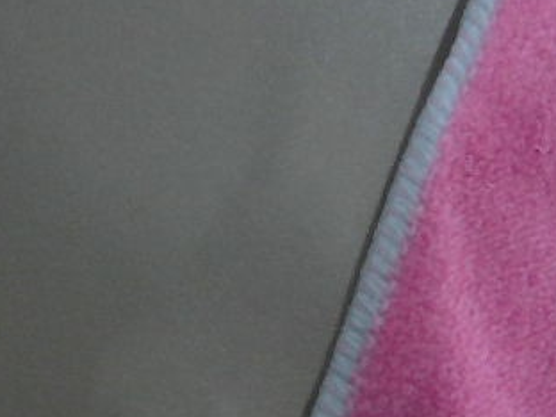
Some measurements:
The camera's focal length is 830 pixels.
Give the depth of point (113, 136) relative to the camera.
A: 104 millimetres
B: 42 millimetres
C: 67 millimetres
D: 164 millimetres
D
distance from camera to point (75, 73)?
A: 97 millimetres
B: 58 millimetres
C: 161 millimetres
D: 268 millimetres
C
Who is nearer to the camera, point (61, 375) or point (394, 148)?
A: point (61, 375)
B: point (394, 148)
A
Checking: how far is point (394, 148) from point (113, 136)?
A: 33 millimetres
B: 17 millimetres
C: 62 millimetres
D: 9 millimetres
C
